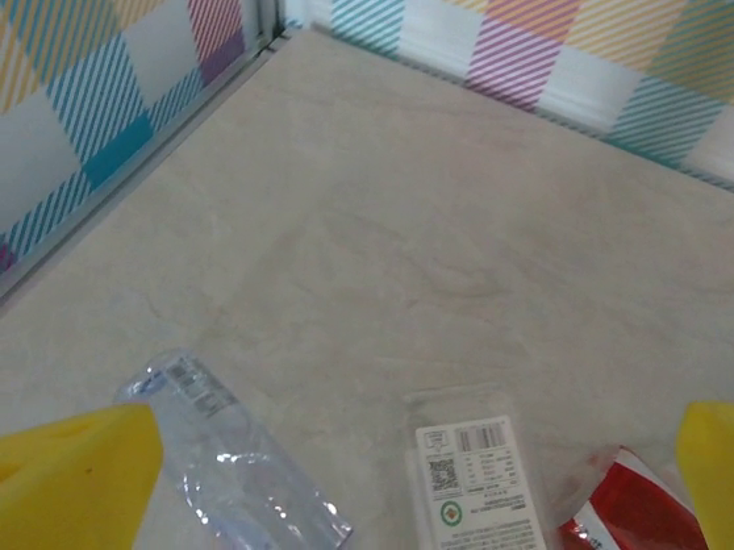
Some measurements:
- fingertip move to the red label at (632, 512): right: 121 mm, down: 190 mm and forward: 119 mm
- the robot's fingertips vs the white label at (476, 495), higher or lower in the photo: higher
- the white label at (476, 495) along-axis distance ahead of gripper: 128 mm
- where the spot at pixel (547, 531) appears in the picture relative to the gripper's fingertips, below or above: below
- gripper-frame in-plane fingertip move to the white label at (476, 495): right: 35 mm and down: 187 mm
